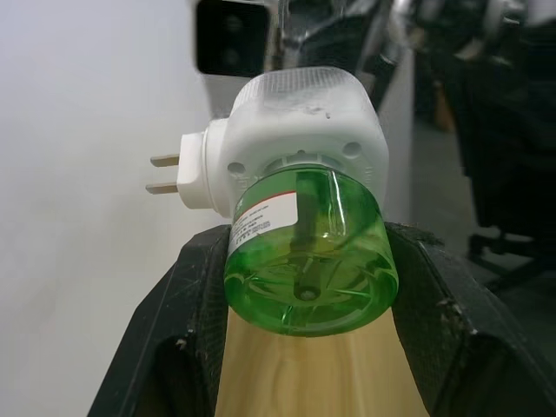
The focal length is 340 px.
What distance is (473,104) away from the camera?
0.732 m

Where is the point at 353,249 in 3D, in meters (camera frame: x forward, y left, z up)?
(0.072, -0.016, -0.009)

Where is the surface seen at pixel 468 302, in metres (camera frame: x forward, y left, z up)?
(0.062, -0.035, -0.018)

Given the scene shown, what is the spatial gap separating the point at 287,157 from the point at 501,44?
299 millimetres

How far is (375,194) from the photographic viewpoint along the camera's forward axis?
108 millimetres

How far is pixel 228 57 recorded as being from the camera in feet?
0.580

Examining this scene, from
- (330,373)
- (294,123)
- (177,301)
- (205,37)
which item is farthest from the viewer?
(330,373)

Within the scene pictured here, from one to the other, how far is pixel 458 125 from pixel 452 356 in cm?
88.5

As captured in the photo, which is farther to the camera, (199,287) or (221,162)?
(221,162)

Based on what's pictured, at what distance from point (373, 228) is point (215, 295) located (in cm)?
3.8

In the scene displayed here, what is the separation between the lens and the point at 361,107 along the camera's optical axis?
0.100 meters

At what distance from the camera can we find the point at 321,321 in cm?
8.6

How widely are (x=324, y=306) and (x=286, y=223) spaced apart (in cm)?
2.4

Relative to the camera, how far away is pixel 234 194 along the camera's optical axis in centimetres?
10.6

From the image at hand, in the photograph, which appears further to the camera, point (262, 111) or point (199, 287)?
point (262, 111)

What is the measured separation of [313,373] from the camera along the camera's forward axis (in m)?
0.316

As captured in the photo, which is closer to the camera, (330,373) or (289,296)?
(289,296)

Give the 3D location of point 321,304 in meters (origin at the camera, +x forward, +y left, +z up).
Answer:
(0.083, -0.011, -0.024)

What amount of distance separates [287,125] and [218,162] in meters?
0.025

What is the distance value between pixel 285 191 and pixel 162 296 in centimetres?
3.5

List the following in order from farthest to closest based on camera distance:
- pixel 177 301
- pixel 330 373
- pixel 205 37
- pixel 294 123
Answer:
pixel 330 373 → pixel 205 37 → pixel 294 123 → pixel 177 301

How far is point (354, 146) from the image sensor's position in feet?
0.327

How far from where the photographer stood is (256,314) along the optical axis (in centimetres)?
8.3
